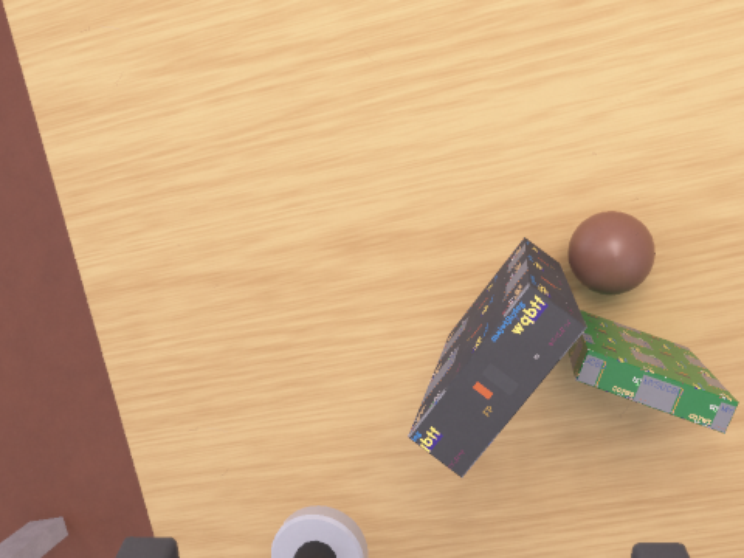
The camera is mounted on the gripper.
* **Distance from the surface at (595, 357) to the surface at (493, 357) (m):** 0.12
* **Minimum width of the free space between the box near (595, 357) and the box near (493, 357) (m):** 0.03
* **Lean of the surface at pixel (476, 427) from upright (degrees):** 90
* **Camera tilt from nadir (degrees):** 15
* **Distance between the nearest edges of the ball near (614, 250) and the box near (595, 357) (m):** 0.02
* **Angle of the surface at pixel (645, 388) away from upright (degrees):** 90
